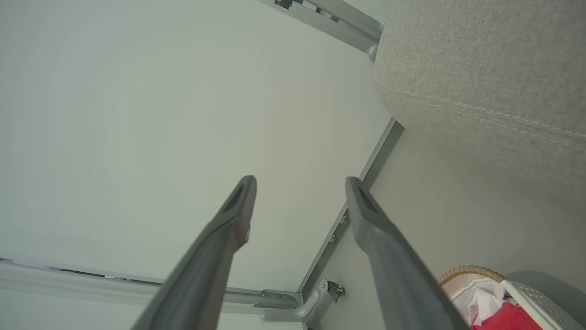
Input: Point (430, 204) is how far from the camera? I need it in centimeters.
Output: 53.4 centimeters
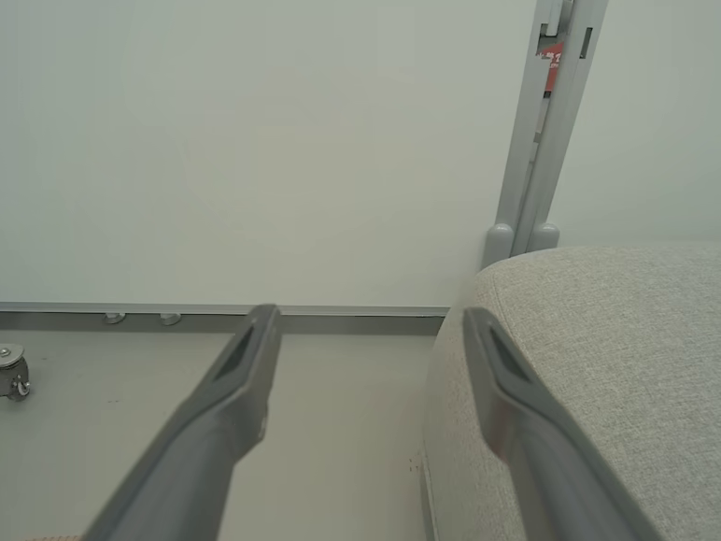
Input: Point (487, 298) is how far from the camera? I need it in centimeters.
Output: 37.9 centimeters
